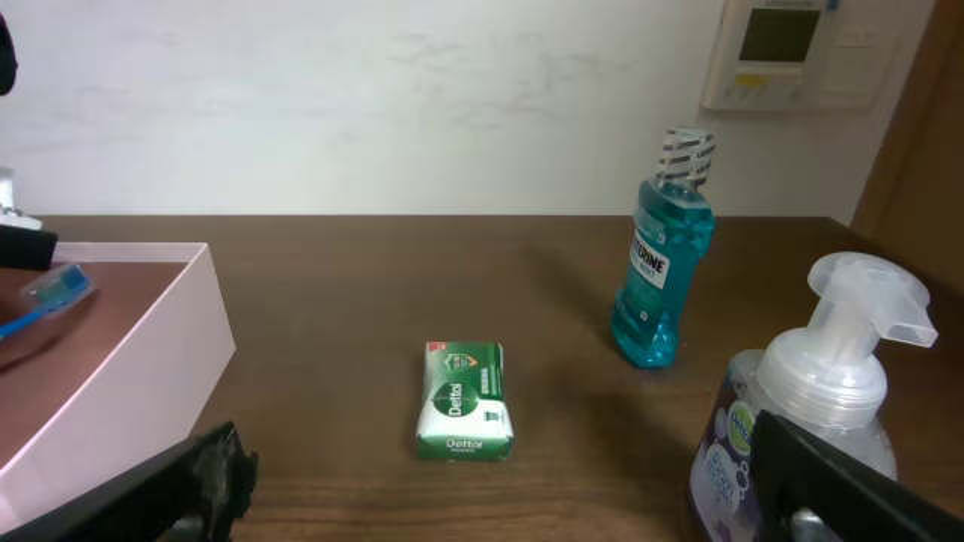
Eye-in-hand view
- Which edge of the photo, left or right, is the teal mouthwash bottle at (674, 216) farther from?
- left
- If the teal mouthwash bottle at (674, 216) were slid right in the camera's view with the gripper held still, would the two get closer?
- no
